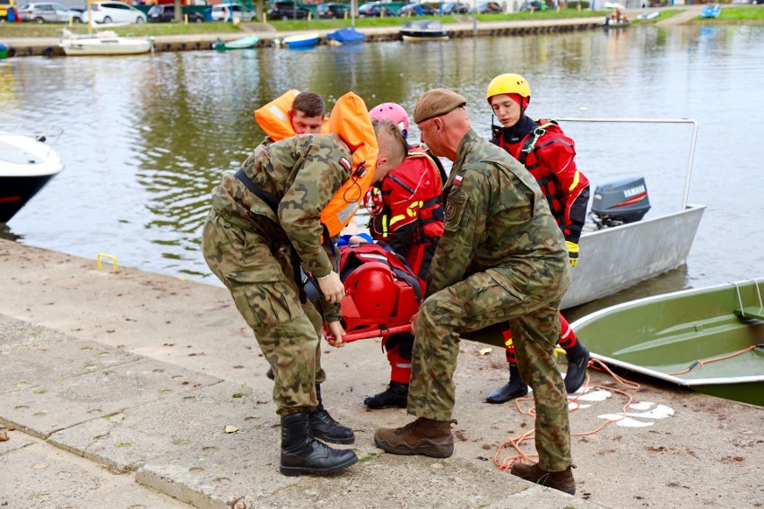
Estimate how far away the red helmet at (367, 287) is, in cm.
502.0
